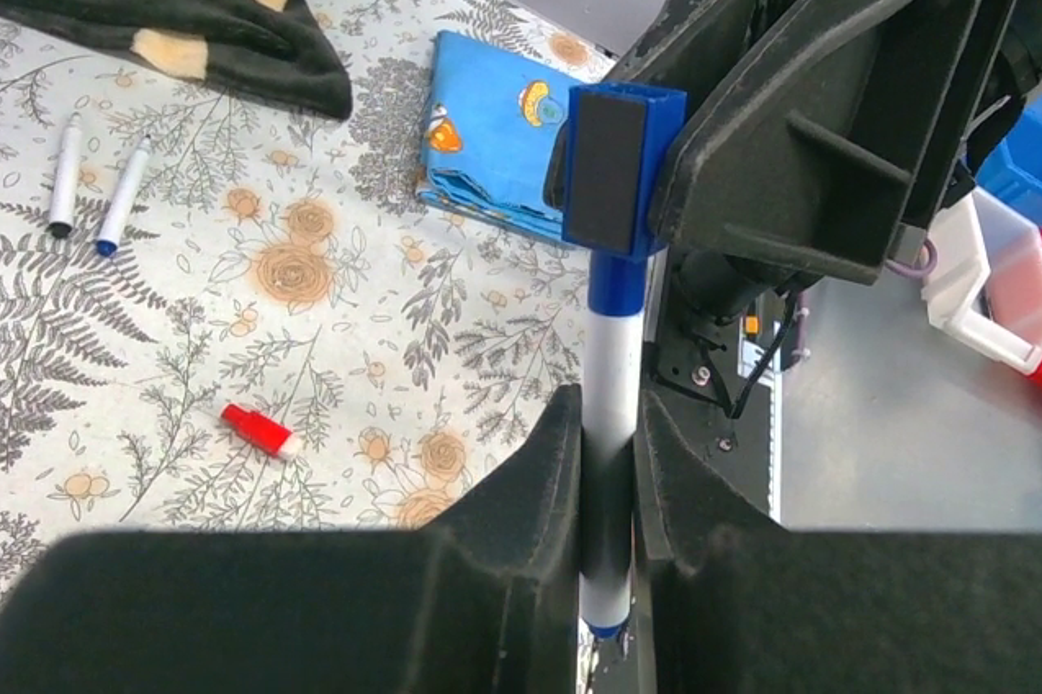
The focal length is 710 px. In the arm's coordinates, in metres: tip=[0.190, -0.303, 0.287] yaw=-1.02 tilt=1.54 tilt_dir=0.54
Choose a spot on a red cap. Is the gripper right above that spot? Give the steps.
Red cap: at (259, 429)
Spot straight below the gripper: (611, 397)
Offset right in the picture ≈ -0.075 m
Offset up in the picture ≈ 0.094 m (measured in the arm's xy plane; from this camera angle, the point appears below the landing spot)
Picture right, in the arm's axes = (cos(yaw), sin(yaw)) = (cos(-1.02), sin(-1.02)) = (0.523, -0.852)
Picture up, in the arm's axes = (-sin(yaw), cos(yaw)) = (0.852, 0.523)
Move = offset right × picture right + offset up × picture up = -0.075 × (0.523, -0.852) + 0.094 × (0.852, 0.523) = (0.041, 0.113) m
Target = tip + move = (0.190, -0.303) + (0.041, 0.113) = (0.231, -0.190) m
Length of the move = √(0.041² + 0.113²) = 0.120 m
Lined up (within 0.02 m)? 0.120 ≥ 0.02, so no
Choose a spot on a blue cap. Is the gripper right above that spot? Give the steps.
Blue cap: at (625, 171)
Spot straight below the gripper: (611, 397)
Offset right in the picture ≈ -0.028 m
Offset up in the picture ≈ -0.004 m
Picture right, in the arm's axes = (cos(yaw), sin(yaw)) = (cos(-1.02), sin(-1.02)) = (0.523, -0.852)
Picture up, in the arm's axes = (-sin(yaw), cos(yaw)) = (0.852, 0.523)
Move = offset right × picture right + offset up × picture up = -0.028 × (0.523, -0.852) + (-0.004) × (0.852, 0.523) = (-0.018, 0.022) m
Target = tip + move = (0.190, -0.303) + (-0.018, 0.022) = (0.172, -0.281) m
Length of the move = √((-0.018)² + 0.022²) = 0.028 m
Lined up (within 0.02 m)? 0.028 ≥ 0.02, so no
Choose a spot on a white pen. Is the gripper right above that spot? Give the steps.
White pen: at (614, 375)
Spot straight below the gripper: (611, 397)
Offset right in the picture ≈ -0.015 m
Offset up in the picture ≈ -0.018 m (measured in the arm's xy plane; from this camera angle, the point appears above the landing spot)
Picture right, in the arm's axes = (cos(yaw), sin(yaw)) = (cos(-1.02), sin(-1.02)) = (0.523, -0.852)
Picture up, in the arm's axes = (-sin(yaw), cos(yaw)) = (0.852, 0.523)
Move = offset right × picture right + offset up × picture up = -0.015 × (0.523, -0.852) + (-0.018) × (0.852, 0.523) = (-0.023, 0.003) m
Target = tip + move = (0.190, -0.303) + (-0.023, 0.003) = (0.167, -0.300) m
Length of the move = √((-0.023)² + 0.003²) = 0.023 m
Lined up (within 0.02 m)? 0.023 ≥ 0.02, so no
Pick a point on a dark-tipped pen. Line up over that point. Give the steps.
Dark-tipped pen: at (66, 179)
Spot straight below the gripper: (611, 397)
Offset right in the picture ≈ -0.208 m
Offset up in the picture ≈ 0.208 m
Picture right, in the arm's axes = (cos(yaw), sin(yaw)) = (cos(-1.02), sin(-1.02)) = (0.523, -0.852)
Picture up, in the arm's axes = (-sin(yaw), cos(yaw)) = (0.852, 0.523)
Move = offset right × picture right + offset up × picture up = -0.208 × (0.523, -0.852) + 0.208 × (0.852, 0.523) = (0.068, 0.286) m
Target = tip + move = (0.190, -0.303) + (0.068, 0.286) = (0.258, -0.017) m
Length of the move = √(0.068² + 0.286²) = 0.294 m
Lined up to begin with (within 0.02 m)? 0.294 ≥ 0.02, so no
